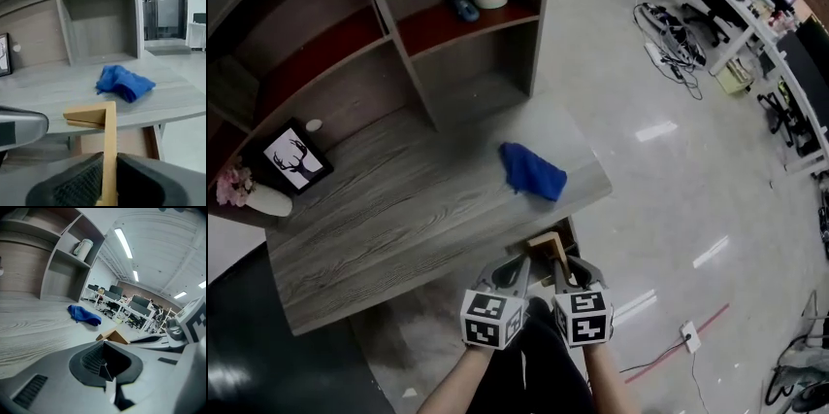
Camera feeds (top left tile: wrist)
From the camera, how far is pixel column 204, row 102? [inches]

About 7.5 in.

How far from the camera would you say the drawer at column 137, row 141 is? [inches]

About 11.9 in.

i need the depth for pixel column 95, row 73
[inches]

About 14.5 in.

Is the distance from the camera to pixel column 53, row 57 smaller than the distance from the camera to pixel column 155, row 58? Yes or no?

No.

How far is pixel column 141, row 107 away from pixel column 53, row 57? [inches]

About 20.1 in.

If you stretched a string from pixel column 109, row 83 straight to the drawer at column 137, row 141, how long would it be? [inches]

About 6.3 in.

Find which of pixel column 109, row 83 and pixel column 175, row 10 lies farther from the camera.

Pixel column 175, row 10.

